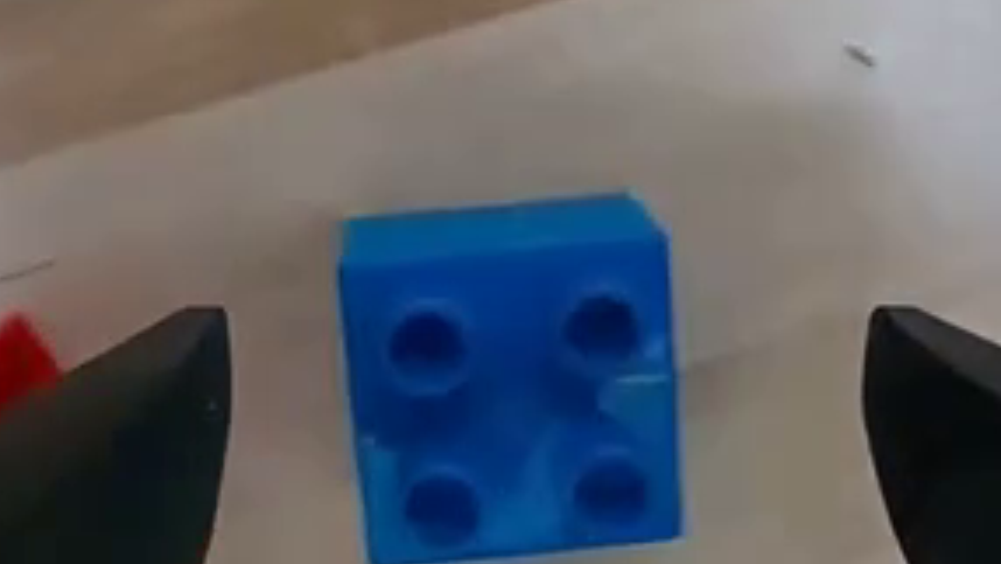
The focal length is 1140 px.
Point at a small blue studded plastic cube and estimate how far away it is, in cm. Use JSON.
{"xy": [509, 380], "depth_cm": 10.7}
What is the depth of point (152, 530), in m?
0.085
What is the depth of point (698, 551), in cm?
13.5
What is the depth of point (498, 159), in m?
0.126
